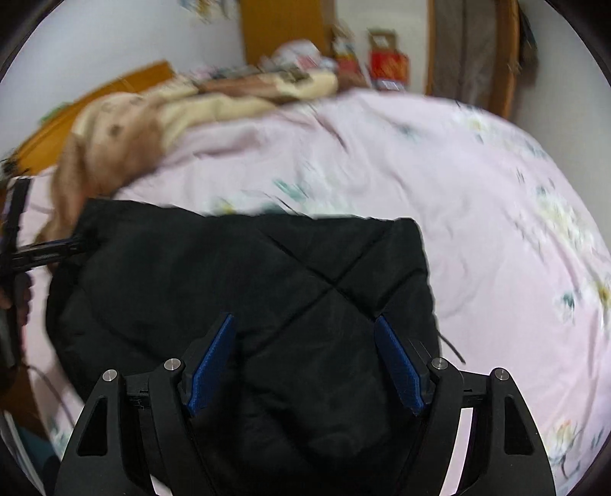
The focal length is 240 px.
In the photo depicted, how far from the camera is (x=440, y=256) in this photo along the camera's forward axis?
28.4cm

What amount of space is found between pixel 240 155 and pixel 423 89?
2.449 meters

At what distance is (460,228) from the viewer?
0.995 feet

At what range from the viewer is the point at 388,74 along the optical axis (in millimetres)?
1715

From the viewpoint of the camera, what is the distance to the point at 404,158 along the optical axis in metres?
0.416

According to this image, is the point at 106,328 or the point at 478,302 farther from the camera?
the point at 478,302

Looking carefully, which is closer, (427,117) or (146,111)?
(146,111)

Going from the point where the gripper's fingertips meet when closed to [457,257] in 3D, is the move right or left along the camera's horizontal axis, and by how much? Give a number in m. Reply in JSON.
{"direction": "right", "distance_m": 0.214}

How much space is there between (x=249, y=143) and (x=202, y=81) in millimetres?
1089

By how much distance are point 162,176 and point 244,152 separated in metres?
0.237

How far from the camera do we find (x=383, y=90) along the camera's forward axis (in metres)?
1.861

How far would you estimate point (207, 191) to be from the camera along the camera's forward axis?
16.56 inches

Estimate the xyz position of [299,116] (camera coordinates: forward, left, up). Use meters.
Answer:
(0.613, 0.009, 0.417)

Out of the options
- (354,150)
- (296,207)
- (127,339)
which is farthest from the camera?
(354,150)

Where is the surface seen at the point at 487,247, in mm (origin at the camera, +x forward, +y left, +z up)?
(275, -279, 15)

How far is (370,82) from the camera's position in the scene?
6.064ft

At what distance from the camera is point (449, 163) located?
40.5 centimetres

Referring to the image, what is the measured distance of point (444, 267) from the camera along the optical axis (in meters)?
0.274

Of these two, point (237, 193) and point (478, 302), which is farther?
point (237, 193)

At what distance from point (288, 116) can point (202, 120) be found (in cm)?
26.0

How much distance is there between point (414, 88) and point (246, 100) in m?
2.200

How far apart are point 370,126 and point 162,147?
56.2 cm

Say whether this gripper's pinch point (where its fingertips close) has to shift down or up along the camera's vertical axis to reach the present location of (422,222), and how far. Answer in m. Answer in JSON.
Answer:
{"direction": "up", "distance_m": 0.089}

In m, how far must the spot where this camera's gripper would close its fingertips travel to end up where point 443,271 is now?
0.233

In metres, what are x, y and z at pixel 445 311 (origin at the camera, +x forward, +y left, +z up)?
(0.241, -0.171, -0.065)

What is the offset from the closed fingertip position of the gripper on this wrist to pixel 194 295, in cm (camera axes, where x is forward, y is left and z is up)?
(1.5, 7.3, 1.1)

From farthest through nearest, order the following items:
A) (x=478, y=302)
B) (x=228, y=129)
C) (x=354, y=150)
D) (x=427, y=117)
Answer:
(x=427, y=117) > (x=228, y=129) > (x=354, y=150) > (x=478, y=302)
